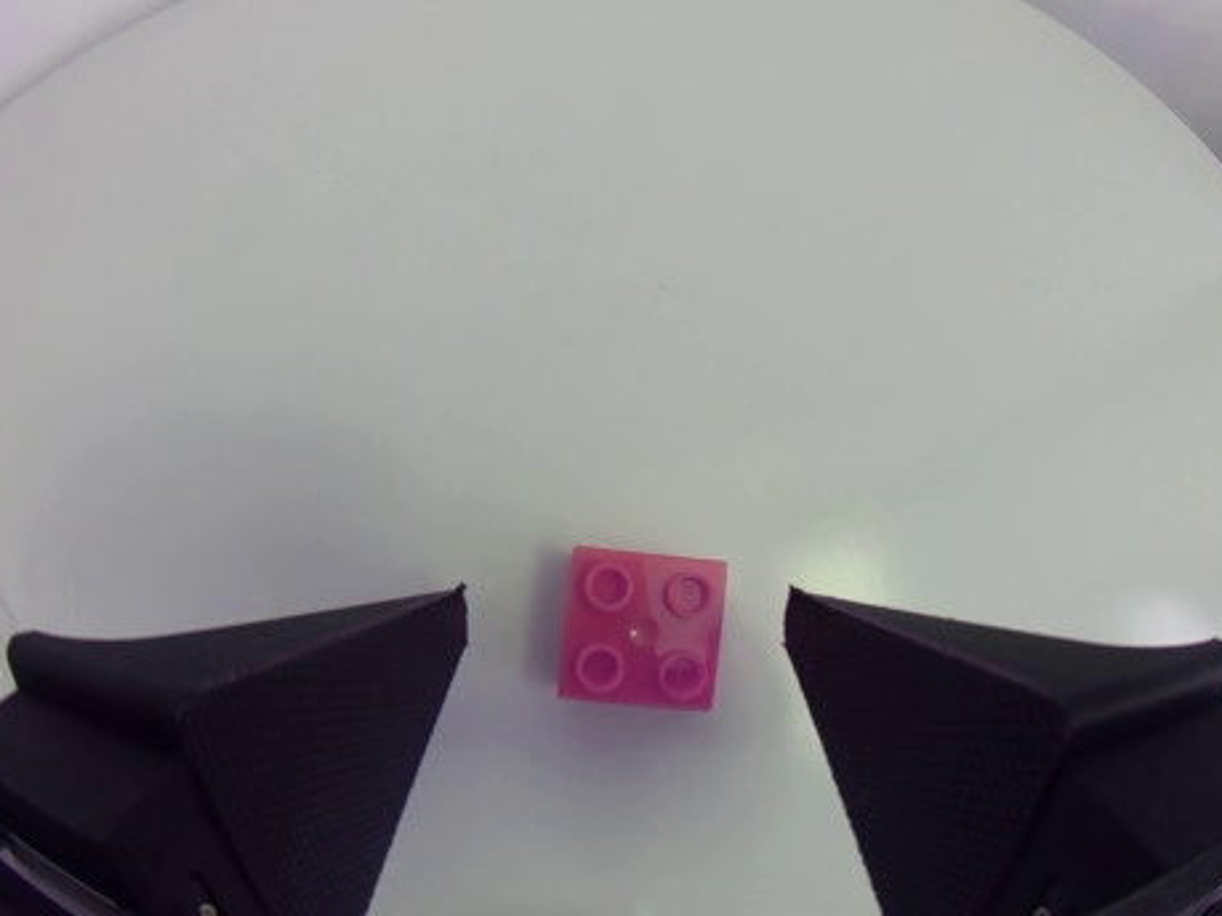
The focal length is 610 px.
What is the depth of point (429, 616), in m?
0.094
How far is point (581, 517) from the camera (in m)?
0.139
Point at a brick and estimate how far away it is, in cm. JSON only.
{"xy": [645, 632], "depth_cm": 11.4}
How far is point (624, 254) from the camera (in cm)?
15.8
